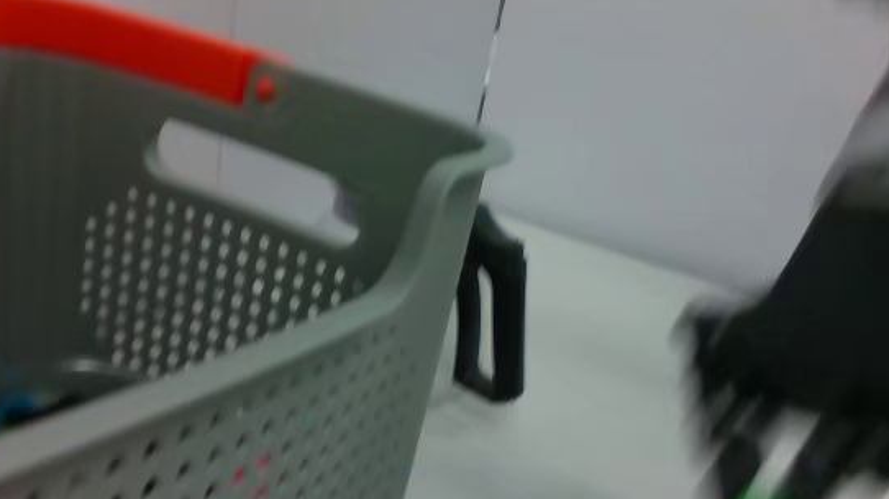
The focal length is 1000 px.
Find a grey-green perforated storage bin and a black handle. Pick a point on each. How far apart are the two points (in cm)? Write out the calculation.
Grey-green perforated storage bin: pixel (176, 425), depth ≈ 22.3 cm
Black handle: pixel (494, 319), depth ≈ 52.3 cm
Difference across the image ≈ 9.1 cm
Depth difference = 52.3 − 22.3 = 30.0 cm
Straight-line distance = √(difference across the image² + depth difference²) = √(9.1² + 30.0²) = 31.3 cm
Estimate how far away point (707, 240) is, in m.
0.89
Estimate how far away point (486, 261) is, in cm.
51.0
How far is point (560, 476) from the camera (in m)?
0.52
